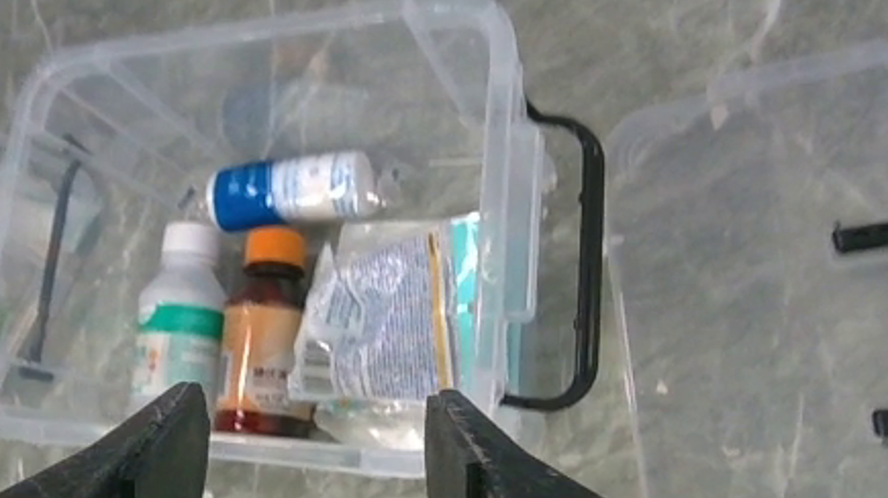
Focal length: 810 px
<question>After rotating this photo by 180 degrees, is the black handle at <590, 152> to the right or left of the white bottle at <182, 303>?</question>
<answer>Left</answer>
<question>Suppose the image is cut down the middle and the two halves trade places. Would the orange cap at <274, 243> then sit in the left-hand half?</question>
<answer>No</answer>
<question>Reading the scene right to left like a line of text, which comes first, the white bottle at <182, 303> or the black handle at <590, 152>?</question>
<answer>The black handle</answer>
<question>If objects in the photo were listed from top to bottom, which of the black handle at <590, 152> or the orange cap at <274, 243> would come earlier?</question>
<answer>The black handle</answer>
<question>Rejecting the object shown lower in the frame, which of the white bottle at <182, 303> or the black handle at <590, 152> would be chosen?</question>
<answer>The black handle</answer>
